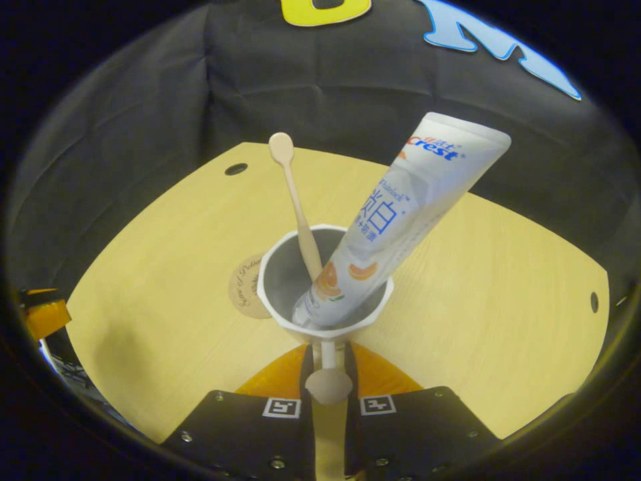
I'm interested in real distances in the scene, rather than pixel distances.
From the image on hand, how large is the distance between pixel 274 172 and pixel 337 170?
0.147 meters

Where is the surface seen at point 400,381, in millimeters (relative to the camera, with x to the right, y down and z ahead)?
(36, 73, 73)

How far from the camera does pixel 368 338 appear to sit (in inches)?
8.24

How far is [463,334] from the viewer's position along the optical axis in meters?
0.190

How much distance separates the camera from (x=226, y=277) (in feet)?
0.912

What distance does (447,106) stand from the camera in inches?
12.60

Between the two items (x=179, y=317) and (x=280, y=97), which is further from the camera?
(x=280, y=97)

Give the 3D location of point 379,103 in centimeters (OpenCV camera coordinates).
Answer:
(14.3, -38.8, 41.7)

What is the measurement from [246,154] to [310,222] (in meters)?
0.410

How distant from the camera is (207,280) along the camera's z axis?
27.6 cm

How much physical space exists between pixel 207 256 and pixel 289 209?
6.50 inches

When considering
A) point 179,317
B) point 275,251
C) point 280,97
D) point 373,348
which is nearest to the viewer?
point 275,251

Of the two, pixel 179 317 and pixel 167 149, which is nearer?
pixel 179 317

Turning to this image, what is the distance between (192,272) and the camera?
0.948 feet

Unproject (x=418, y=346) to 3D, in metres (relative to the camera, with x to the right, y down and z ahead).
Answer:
(0.108, 0.133, 0.193)

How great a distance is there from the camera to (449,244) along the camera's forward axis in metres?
0.289

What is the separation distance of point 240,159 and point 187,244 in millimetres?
351

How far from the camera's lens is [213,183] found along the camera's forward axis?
46.8 cm

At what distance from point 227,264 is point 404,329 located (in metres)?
0.259

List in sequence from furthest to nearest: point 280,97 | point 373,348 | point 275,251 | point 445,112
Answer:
point 280,97 → point 445,112 → point 373,348 → point 275,251

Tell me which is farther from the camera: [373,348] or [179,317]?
[179,317]

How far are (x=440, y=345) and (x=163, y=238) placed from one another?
504mm

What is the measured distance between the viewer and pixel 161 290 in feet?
0.881
